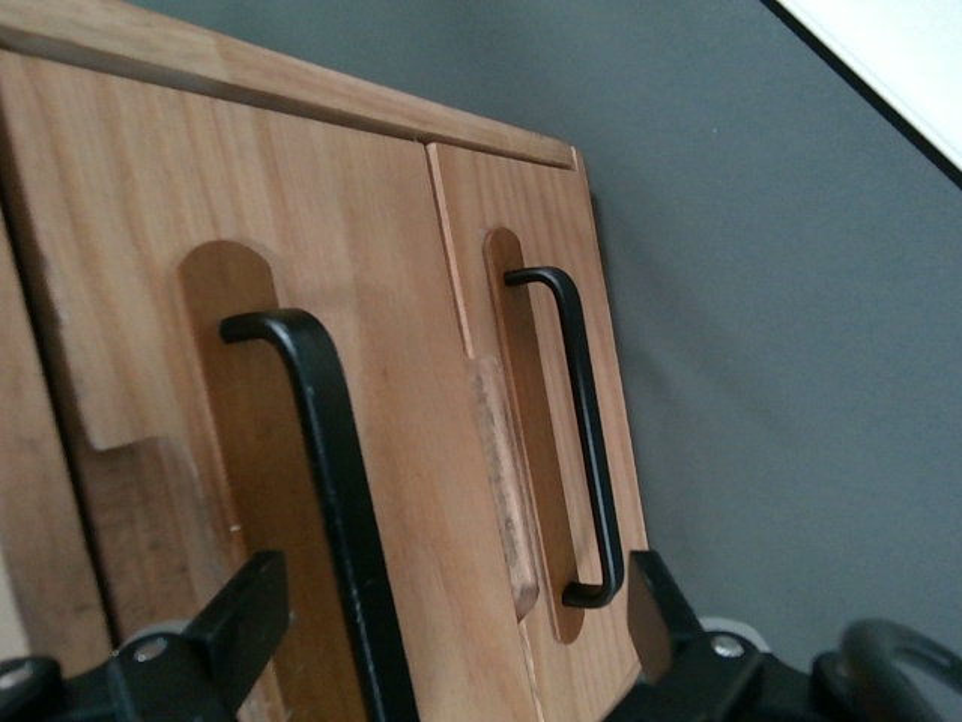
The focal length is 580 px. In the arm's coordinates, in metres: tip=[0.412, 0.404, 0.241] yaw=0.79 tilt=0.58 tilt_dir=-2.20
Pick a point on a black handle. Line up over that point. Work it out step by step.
Black handle: at (579, 594)
Going straight down, the gripper lands at: (699, 368)
Gap right in the picture ≈ -0.019 m
Gap up in the picture ≈ -0.089 m
Picture right, in the arm's axes = (cos(yaw), sin(yaw)) = (cos(0.79), sin(0.79)) = (0.704, 0.710)
Picture up, in the arm's axes = (-sin(yaw), cos(yaw)) = (-0.710, 0.704)
Move = gap right × picture right + gap up × picture up = -0.019 × (0.704, 0.710) + (-0.089) × (-0.710, 0.704) = (0.050, -0.076) m
Goal = tip + move = (0.412, 0.404) + (0.050, -0.076) = (0.462, 0.328) m
Distance to move = √(0.050² + (-0.076)²) = 0.091 m
Lined up before moving (within 0.02 m)? 0.091 ≥ 0.02, so no
